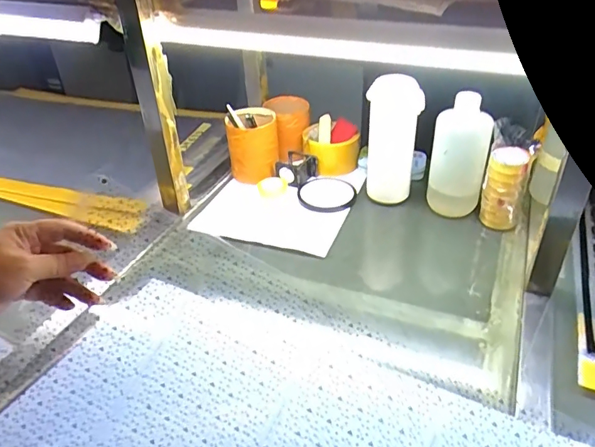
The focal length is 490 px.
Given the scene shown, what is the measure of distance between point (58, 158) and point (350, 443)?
0.79 m

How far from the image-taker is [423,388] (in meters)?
0.42

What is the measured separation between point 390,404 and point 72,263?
311 mm

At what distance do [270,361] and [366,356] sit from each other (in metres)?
0.09

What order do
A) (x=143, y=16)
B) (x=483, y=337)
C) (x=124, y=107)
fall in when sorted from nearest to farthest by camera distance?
(x=483, y=337)
(x=143, y=16)
(x=124, y=107)

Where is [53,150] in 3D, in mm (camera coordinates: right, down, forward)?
(-470, -141, 936)

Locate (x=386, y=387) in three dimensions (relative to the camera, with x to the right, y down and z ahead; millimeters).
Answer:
(77, 142, 422)

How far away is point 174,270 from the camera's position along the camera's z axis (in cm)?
46.0

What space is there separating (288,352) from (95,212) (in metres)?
0.44

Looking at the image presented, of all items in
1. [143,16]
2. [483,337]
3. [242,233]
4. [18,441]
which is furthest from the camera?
[242,233]

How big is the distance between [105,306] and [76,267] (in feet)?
0.14

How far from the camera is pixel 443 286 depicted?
790 mm

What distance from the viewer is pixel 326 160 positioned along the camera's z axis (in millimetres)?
804

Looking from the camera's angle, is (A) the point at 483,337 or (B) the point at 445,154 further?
(B) the point at 445,154

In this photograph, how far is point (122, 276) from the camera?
18.05 inches

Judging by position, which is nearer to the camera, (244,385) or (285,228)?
(244,385)

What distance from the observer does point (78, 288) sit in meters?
0.45

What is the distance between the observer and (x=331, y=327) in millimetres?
446

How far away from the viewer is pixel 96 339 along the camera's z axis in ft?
1.43

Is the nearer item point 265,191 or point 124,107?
point 265,191

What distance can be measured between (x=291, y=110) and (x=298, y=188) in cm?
16.8

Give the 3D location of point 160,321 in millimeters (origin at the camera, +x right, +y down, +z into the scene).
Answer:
(-126, 90, 448)

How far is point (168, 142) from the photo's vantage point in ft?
2.21
